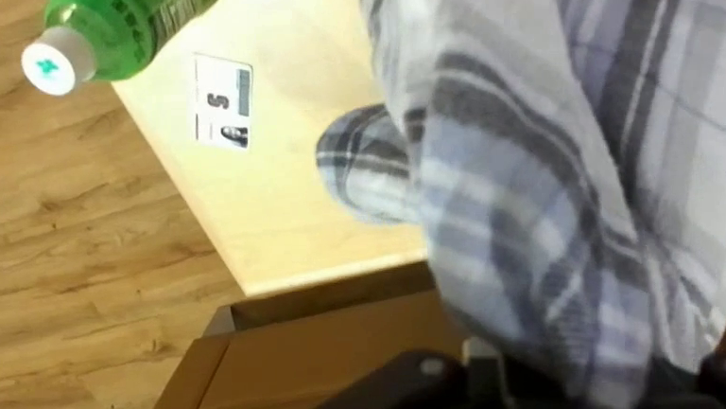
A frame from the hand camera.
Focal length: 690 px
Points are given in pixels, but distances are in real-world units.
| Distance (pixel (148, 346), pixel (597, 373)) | 1.57 m |
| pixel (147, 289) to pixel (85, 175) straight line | 0.27 m |
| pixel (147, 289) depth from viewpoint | 1.47 m |
